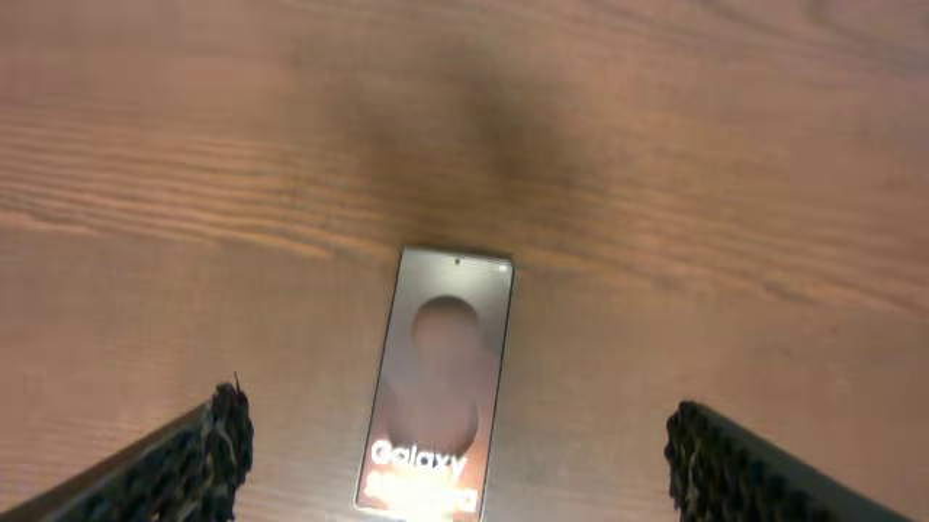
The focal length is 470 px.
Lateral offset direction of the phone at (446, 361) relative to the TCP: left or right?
left
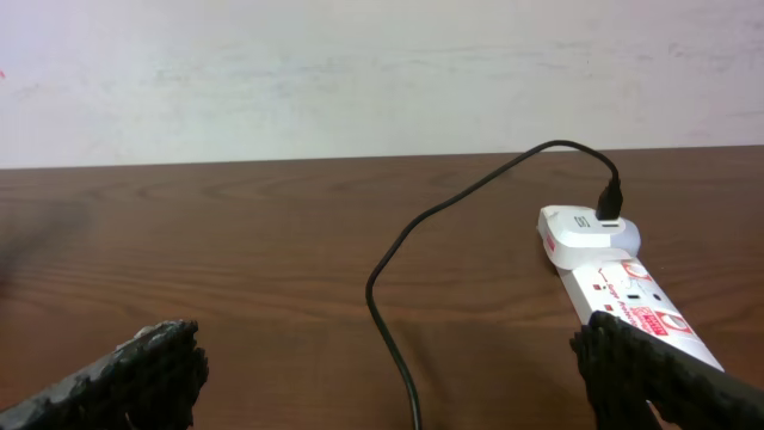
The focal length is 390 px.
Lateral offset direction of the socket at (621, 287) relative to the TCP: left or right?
right
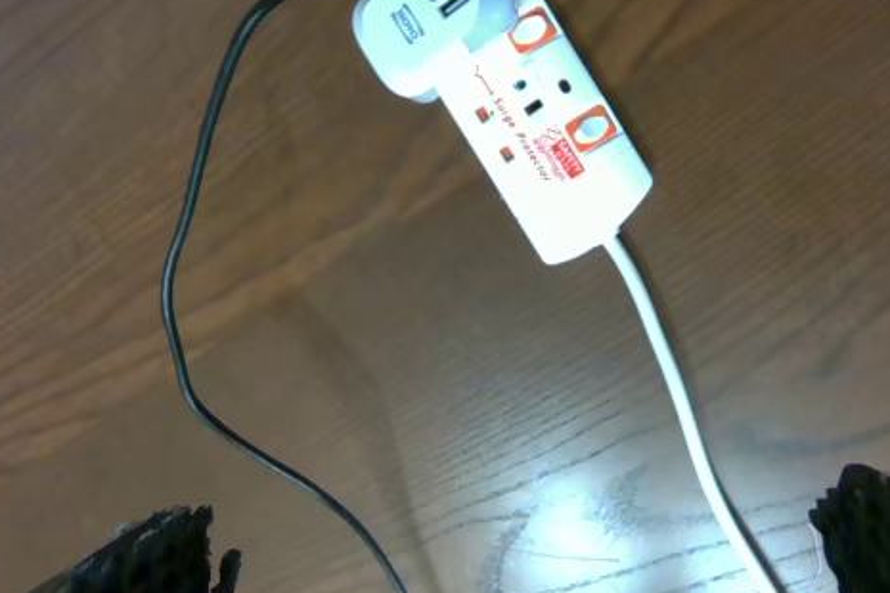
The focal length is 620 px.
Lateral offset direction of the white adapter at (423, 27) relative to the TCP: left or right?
left
